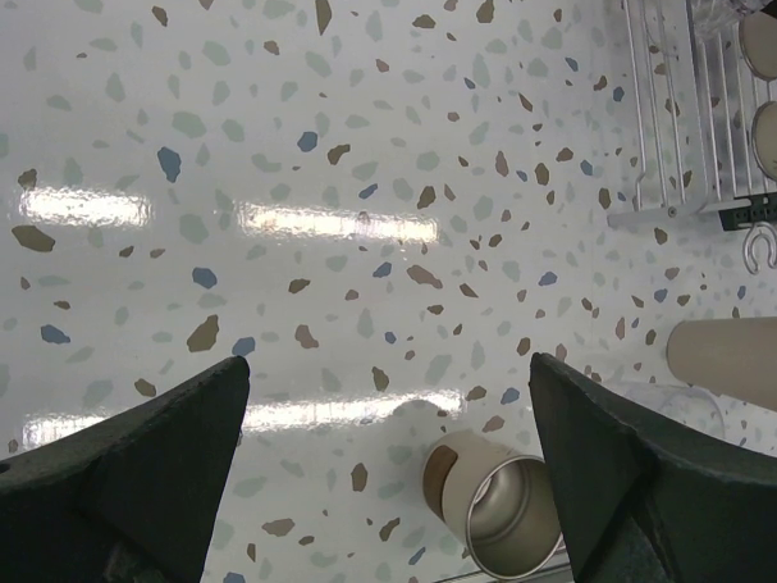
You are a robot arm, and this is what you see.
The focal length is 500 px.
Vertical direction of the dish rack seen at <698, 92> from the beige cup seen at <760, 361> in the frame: up
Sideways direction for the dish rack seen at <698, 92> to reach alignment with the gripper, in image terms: left.
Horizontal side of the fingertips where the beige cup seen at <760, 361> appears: right
